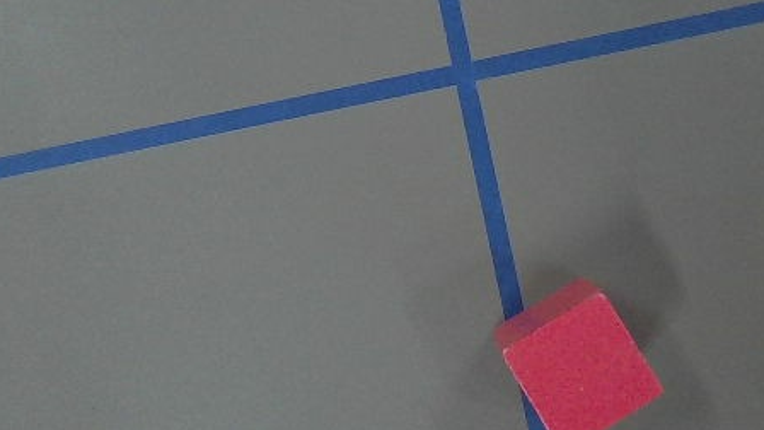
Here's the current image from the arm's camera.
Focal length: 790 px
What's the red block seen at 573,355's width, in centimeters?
5.1 centimeters
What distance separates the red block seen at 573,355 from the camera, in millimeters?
341 millimeters
